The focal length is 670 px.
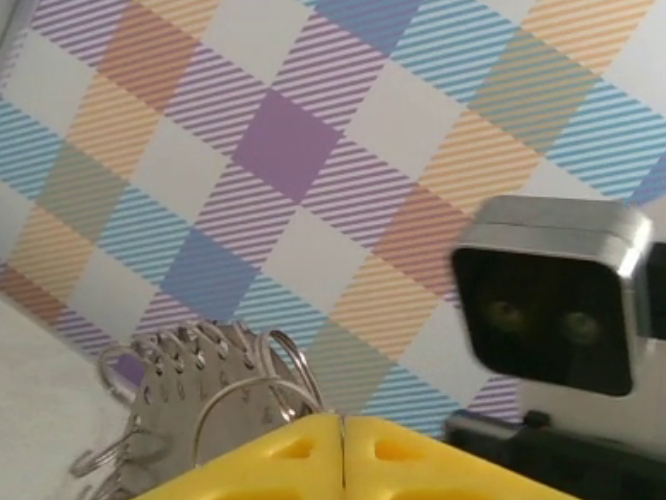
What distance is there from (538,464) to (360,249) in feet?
1.732

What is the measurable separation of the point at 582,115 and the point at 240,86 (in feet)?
1.108

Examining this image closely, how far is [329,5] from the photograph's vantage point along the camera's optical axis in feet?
2.095

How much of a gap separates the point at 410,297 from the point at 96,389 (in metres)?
0.336

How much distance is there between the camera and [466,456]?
0.261ft

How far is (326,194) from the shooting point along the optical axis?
2.278 ft

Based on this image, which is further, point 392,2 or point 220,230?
point 220,230

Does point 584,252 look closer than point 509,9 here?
Yes

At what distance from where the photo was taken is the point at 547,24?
600mm

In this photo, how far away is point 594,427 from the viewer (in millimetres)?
188

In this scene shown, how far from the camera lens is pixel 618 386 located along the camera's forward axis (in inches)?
6.24

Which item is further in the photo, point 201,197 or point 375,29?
point 201,197

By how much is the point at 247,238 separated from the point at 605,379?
591 mm

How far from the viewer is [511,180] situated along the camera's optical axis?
0.648 metres

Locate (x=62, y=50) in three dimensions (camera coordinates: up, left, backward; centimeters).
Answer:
(21.6, 29.3, -71.3)

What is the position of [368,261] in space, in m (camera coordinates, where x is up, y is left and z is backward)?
(-0.011, -0.038, -0.704)

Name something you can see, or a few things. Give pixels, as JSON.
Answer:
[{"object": "keyring", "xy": [182, 377]}]

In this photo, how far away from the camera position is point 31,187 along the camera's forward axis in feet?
2.523
